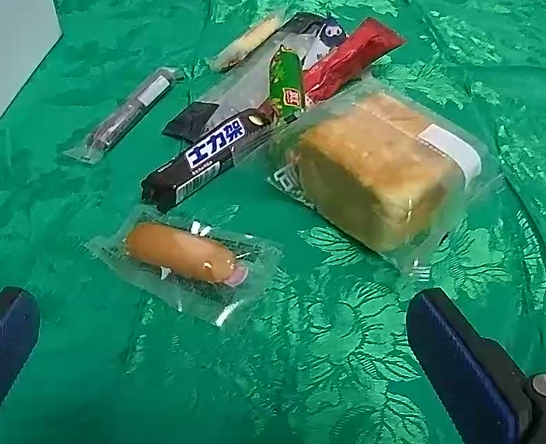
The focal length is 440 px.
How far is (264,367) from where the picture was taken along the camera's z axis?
19.2cm

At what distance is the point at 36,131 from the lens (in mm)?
314

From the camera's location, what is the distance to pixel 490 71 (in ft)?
1.168

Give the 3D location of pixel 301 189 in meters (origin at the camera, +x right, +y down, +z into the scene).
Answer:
(0.016, -0.018, 0.246)

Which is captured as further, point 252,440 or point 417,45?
point 417,45

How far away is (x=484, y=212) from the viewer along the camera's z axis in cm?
24.6

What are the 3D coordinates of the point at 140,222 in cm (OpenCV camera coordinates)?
(-7.7, 0.1, 24.7)

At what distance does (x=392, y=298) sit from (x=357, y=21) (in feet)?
1.074

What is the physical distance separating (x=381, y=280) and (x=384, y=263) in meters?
0.011

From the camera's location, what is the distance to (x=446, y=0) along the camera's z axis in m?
0.474

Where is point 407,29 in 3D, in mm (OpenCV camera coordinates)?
(147, -196, 413)

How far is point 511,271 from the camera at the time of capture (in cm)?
21.8

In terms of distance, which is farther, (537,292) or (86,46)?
(86,46)

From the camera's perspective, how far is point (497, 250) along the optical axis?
22.8 centimetres

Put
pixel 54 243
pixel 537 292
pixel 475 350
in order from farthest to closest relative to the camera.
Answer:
pixel 54 243, pixel 537 292, pixel 475 350

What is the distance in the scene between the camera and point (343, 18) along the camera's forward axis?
43.4cm

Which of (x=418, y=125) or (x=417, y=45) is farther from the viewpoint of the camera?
(x=417, y=45)

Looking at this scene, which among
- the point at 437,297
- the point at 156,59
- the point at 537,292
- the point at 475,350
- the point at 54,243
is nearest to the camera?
the point at 475,350

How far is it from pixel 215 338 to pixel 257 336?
2.0 centimetres

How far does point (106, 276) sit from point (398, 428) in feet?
0.541

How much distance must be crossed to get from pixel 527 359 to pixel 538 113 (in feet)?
0.735

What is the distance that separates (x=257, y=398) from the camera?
182 millimetres

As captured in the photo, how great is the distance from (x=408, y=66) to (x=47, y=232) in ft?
1.056
